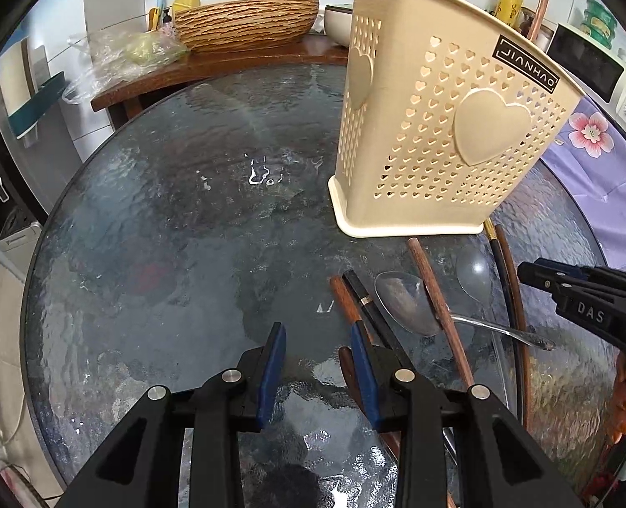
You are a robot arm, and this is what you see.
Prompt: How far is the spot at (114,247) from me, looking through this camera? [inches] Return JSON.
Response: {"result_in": 6.1}

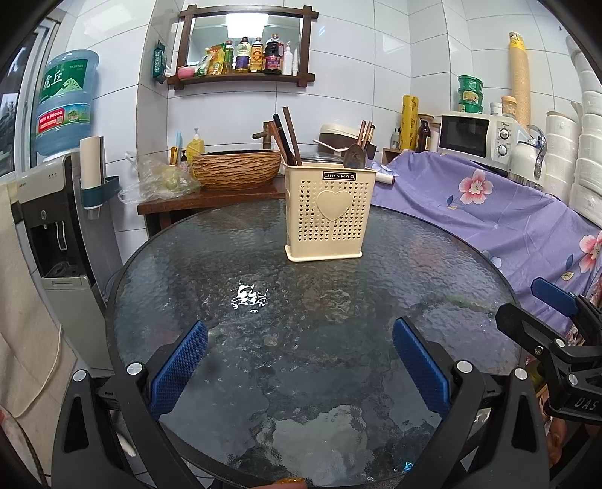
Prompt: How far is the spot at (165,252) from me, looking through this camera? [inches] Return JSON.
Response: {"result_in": 15.5}

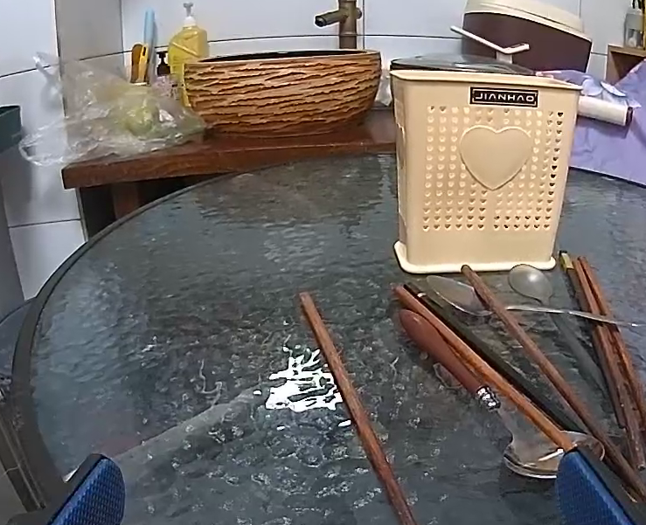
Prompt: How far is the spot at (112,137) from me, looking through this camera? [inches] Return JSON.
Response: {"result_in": 35.3}

